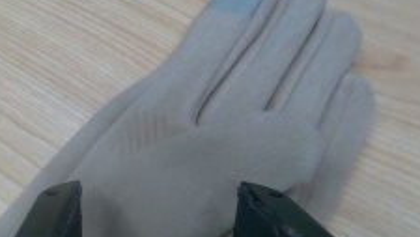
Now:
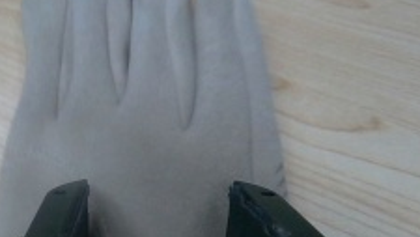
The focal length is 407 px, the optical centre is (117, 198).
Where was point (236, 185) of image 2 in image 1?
on the gripper
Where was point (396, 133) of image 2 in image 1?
out of view
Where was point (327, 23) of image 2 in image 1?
out of view
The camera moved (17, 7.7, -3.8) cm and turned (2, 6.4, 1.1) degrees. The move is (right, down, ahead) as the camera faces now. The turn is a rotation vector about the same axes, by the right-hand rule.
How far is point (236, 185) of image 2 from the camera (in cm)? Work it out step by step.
Same point in image 1: it moves with the camera, so can't triangulate
Estimated depth ~ 9.3 cm
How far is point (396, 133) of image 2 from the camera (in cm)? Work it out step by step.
Same point in image 1: out of view, so can't triangulate
Estimated depth ~ 13.7 cm
